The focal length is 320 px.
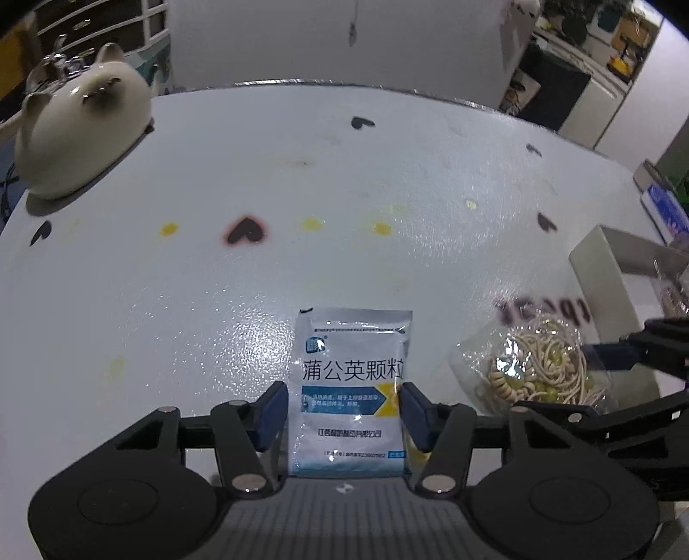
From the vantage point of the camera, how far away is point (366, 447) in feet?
0.485

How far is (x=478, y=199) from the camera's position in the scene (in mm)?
279

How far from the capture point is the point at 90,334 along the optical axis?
0.560 ft

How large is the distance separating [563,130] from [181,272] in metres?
2.598

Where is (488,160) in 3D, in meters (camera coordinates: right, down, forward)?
(0.170, -0.181, 0.319)

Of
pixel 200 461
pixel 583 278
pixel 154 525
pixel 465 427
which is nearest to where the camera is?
pixel 154 525

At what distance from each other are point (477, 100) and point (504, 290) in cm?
109.9

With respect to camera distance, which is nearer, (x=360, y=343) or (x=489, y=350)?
(x=360, y=343)

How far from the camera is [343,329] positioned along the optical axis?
17.7cm

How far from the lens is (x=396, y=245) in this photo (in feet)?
0.772

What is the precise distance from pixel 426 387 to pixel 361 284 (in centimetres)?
8.0

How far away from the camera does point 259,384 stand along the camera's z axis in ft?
0.577

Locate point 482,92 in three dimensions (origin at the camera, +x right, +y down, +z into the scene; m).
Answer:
(0.506, -0.812, 0.886)

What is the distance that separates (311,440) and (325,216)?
0.539 feet

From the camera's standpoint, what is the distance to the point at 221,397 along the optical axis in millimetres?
169

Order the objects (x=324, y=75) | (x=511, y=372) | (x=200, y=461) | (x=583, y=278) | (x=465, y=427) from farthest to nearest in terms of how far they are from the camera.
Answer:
(x=324, y=75) → (x=583, y=278) → (x=511, y=372) → (x=200, y=461) → (x=465, y=427)

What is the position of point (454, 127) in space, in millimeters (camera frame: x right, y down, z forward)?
(143, -241, 346)

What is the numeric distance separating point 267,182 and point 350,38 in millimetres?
870

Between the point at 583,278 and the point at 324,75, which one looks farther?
the point at 324,75

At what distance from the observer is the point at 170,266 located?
0.665ft

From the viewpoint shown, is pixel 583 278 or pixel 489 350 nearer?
pixel 489 350

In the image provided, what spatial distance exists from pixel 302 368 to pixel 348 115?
30.2cm

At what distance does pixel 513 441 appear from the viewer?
0.242ft
